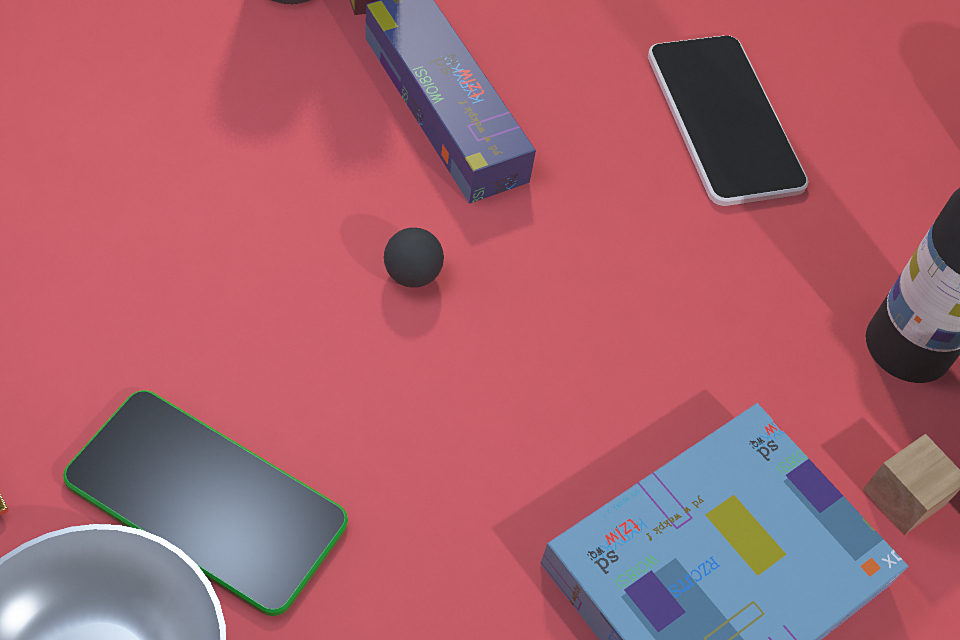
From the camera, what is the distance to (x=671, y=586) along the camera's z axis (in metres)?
0.71

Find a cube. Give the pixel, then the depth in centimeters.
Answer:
(914,484), 75.6 centimeters

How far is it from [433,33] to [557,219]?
16.9cm

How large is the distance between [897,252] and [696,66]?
210 millimetres

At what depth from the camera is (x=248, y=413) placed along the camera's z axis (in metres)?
0.78

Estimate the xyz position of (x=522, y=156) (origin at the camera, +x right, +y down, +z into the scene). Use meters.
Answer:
(0.029, -0.113, 0.871)

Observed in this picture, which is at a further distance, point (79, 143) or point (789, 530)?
point (79, 143)

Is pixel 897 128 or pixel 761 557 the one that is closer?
pixel 761 557

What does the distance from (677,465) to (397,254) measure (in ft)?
0.73

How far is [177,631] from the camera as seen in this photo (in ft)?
2.28

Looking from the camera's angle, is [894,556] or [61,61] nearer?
[894,556]

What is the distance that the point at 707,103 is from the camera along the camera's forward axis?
0.95 metres

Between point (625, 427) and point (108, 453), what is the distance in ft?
1.04

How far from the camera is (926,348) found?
2.647 feet

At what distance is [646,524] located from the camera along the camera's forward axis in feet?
2.40

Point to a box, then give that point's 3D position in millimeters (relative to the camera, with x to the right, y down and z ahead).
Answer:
(449,97), at (-22, -157, 892)

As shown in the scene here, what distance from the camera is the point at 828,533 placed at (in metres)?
0.74

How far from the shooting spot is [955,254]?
0.74 meters

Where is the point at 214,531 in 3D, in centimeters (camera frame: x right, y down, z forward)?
(-15.4, 12.2, 72.9)
